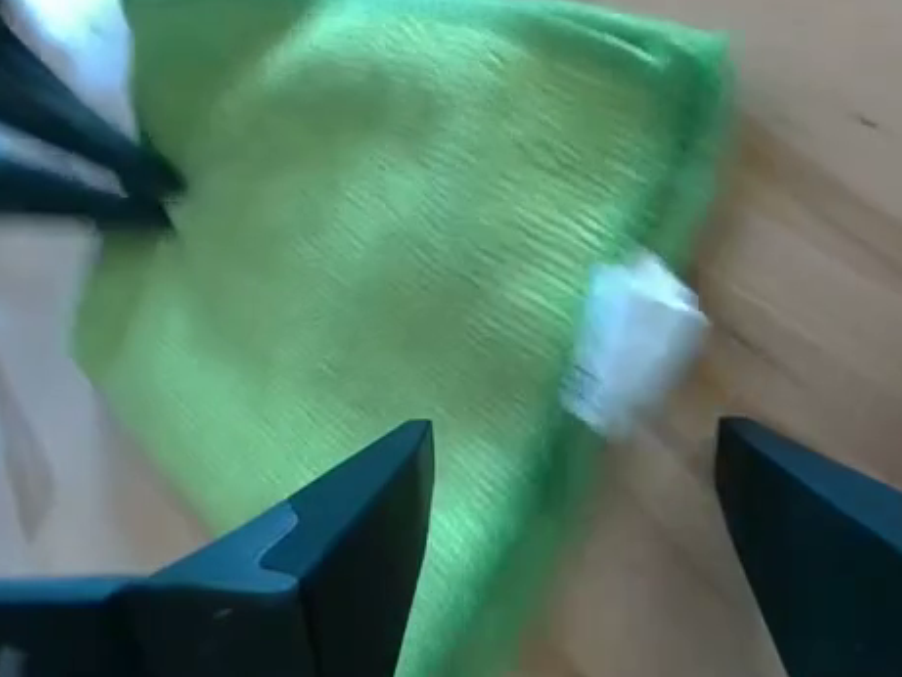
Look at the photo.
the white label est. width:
22 mm.
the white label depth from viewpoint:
115 mm.
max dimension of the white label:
32 mm.
